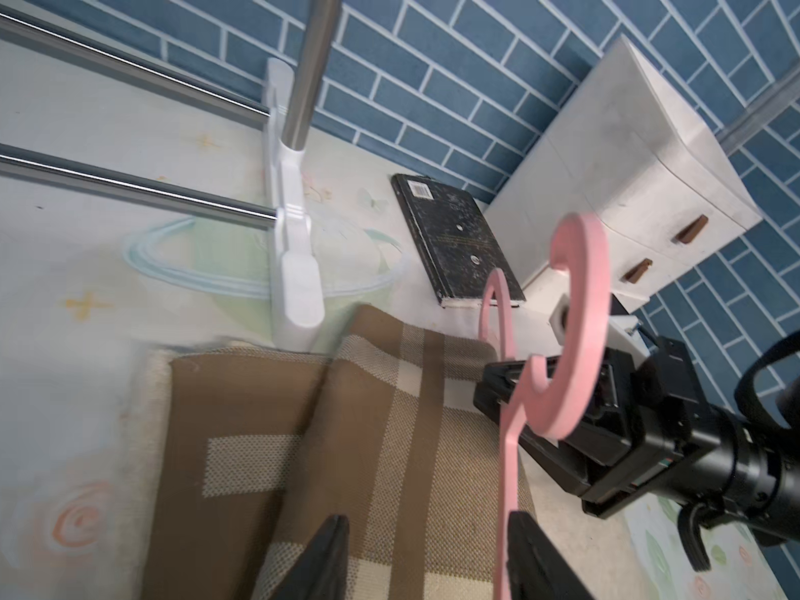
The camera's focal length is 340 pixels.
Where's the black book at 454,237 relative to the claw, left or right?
right
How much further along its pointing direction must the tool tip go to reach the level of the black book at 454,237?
41 centimeters
